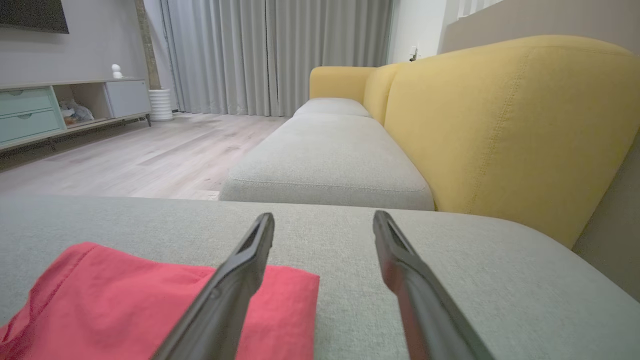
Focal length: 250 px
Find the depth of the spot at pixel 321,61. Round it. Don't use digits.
Three hundred twenty-three centimetres
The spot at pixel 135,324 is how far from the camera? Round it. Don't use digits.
Sixteen centimetres
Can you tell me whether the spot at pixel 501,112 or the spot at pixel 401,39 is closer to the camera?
The spot at pixel 501,112
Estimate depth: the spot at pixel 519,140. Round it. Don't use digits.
Forty-six centimetres
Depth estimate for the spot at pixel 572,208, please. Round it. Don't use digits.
Fifty-one centimetres
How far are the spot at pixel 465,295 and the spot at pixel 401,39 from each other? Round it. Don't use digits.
Two hundred eighty-two centimetres
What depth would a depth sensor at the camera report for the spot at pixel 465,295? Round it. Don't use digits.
Twenty-five centimetres
